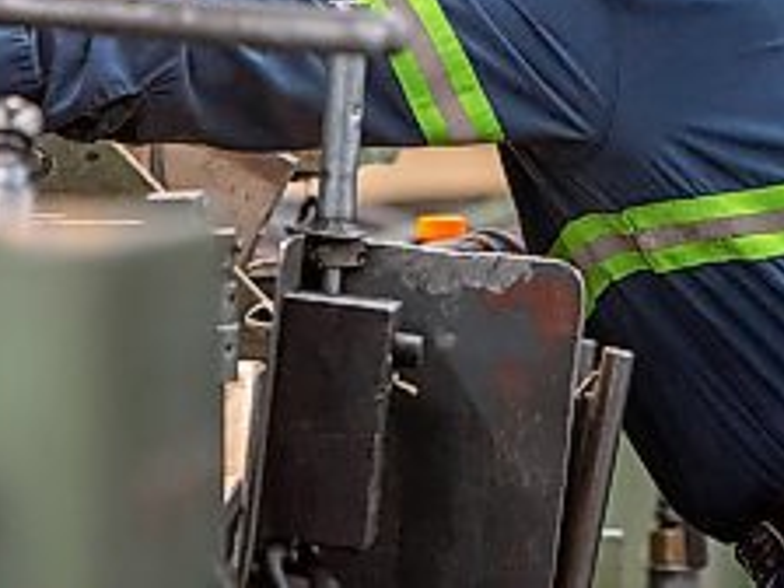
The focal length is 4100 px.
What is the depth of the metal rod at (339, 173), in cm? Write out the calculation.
Endpoints: (342, 53), (339, 292)
True size ≈ 16.1 cm
Size in pixels = √((342 − 339)² + (292 − 53)²) = 239 px
Depth = focal length × true size ÷ size in pixels = 4100 × 16.1 ÷ 239 = 276.2 cm
